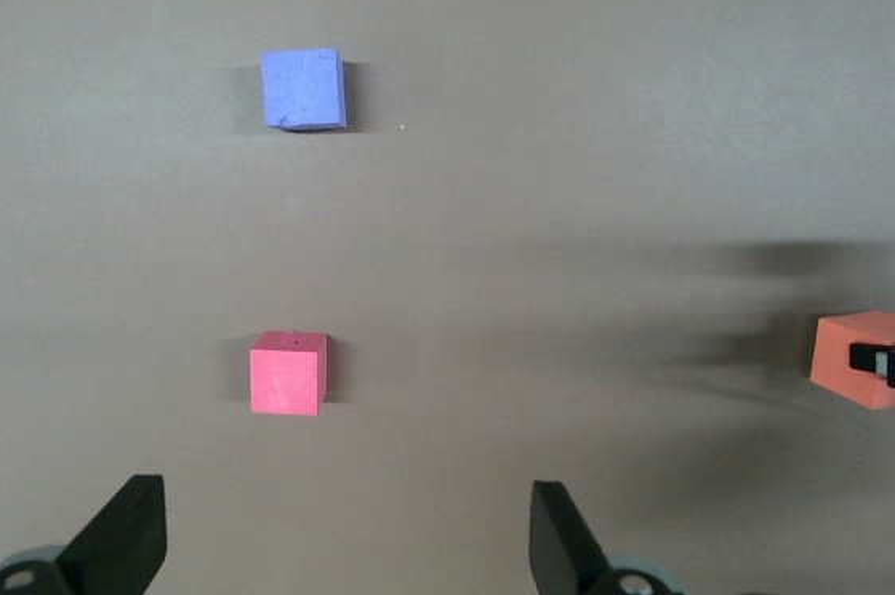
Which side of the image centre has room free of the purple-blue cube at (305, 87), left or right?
right
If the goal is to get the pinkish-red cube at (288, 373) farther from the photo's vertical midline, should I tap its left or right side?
right
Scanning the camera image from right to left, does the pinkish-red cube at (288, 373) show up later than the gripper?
yes
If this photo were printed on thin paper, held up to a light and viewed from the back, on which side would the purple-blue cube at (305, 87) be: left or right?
right
